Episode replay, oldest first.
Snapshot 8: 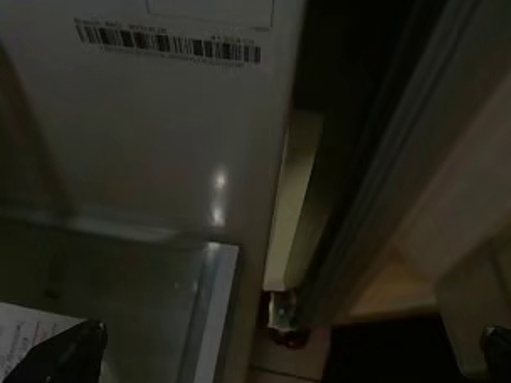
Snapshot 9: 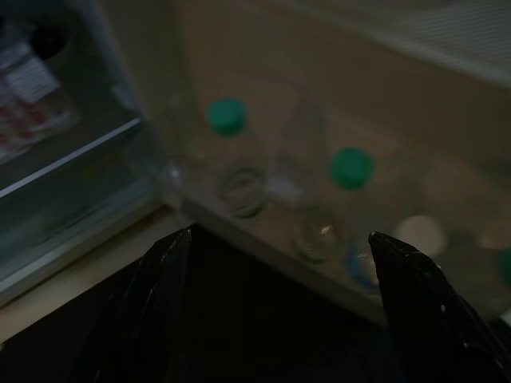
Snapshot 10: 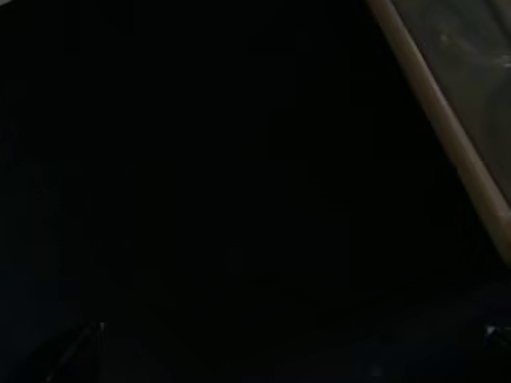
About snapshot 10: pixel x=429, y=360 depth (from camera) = 608 mm.
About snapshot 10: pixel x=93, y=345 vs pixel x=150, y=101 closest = Pixel x=93, y=345.
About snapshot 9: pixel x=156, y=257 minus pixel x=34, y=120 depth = -447 mm.
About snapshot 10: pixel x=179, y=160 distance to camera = 651 mm.
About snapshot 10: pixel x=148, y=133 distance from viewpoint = 657 mm.
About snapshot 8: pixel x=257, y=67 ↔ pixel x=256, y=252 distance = 204 mm.
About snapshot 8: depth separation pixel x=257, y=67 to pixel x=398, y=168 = 51 mm.
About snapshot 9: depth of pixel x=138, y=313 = 68 mm.
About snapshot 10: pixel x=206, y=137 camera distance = 654 mm.
